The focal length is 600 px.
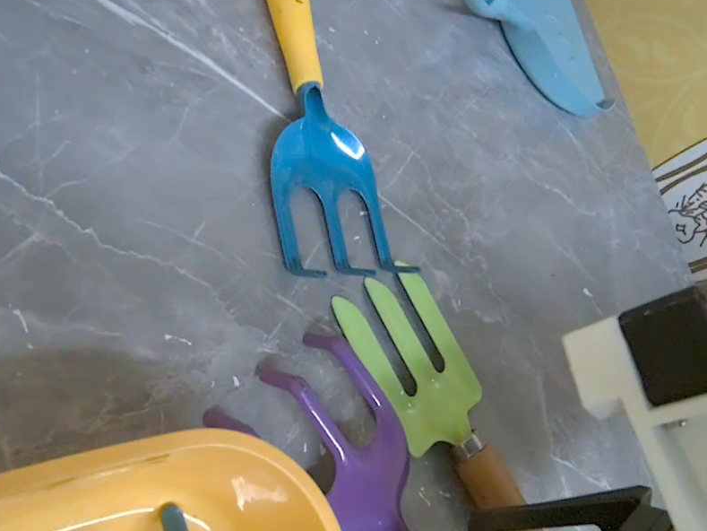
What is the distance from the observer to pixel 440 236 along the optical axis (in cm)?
38.7

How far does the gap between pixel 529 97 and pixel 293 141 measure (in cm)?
26.4

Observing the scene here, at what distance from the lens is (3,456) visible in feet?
0.66

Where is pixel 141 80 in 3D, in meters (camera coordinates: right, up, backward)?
(-0.102, 0.081, -0.295)

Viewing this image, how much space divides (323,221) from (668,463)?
0.20 metres

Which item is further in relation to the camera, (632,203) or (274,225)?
(632,203)

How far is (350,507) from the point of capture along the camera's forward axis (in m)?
0.25

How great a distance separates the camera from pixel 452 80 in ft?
1.49

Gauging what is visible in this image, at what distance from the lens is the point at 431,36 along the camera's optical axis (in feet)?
1.50

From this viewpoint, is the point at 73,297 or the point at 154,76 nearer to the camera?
the point at 73,297

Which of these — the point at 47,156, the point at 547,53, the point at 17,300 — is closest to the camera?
the point at 17,300

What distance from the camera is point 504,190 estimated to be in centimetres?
44.6

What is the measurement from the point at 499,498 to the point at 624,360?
0.462ft

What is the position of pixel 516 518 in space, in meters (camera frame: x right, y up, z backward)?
(0.075, -0.110, -0.268)

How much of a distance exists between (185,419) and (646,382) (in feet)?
0.57

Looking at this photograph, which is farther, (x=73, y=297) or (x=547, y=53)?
(x=547, y=53)

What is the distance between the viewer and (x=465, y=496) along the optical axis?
0.33 m

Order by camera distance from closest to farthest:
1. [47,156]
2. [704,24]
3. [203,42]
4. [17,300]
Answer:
1. [17,300]
2. [47,156]
3. [203,42]
4. [704,24]

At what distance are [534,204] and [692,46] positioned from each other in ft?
0.99

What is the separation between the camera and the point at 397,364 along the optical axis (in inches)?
12.91

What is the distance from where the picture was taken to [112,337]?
241 mm

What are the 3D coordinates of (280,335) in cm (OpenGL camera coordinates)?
(-3.6, -3.3, -29.1)

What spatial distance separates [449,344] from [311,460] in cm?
11.5
